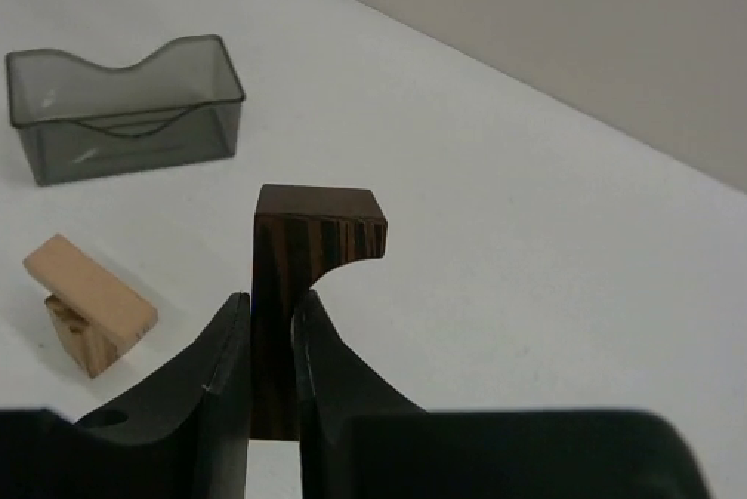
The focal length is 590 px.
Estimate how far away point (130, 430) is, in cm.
6.7
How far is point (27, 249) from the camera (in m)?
0.396
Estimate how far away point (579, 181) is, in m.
0.508
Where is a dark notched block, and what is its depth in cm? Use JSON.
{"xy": [312, 231], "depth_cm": 13.1}
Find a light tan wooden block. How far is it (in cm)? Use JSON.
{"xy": [95, 295], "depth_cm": 30.1}
